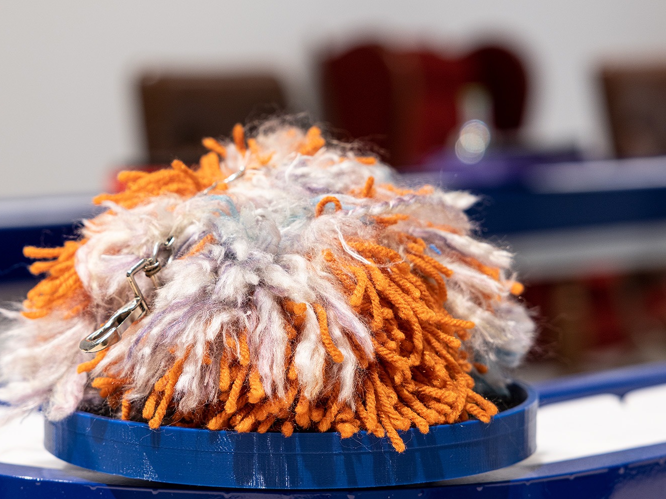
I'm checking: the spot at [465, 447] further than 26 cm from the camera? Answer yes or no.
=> Yes.
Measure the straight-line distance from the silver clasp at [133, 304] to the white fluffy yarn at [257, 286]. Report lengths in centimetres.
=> 4 cm.
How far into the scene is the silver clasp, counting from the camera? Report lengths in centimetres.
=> 49 cm.
